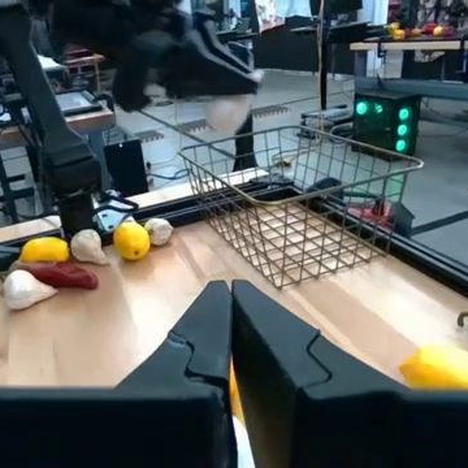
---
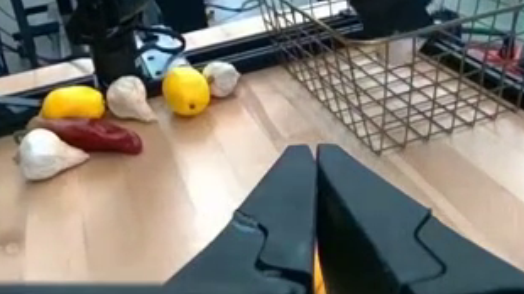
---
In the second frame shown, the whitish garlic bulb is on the left.
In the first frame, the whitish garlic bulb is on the left.
